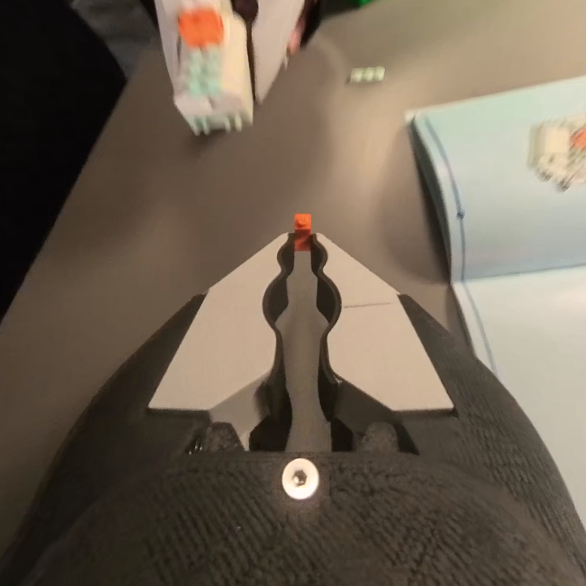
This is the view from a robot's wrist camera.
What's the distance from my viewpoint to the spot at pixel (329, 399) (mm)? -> It's roughly 77 mm from the lens.
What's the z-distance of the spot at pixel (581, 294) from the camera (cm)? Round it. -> It's roughly 14 cm from the lens.
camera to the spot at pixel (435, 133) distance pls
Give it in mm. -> About 168 mm from the camera.
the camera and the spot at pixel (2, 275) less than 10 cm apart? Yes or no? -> no
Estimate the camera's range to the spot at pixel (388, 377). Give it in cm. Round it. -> I'd say 7 cm.
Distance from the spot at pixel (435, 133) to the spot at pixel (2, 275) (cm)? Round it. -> Estimated: 32 cm.
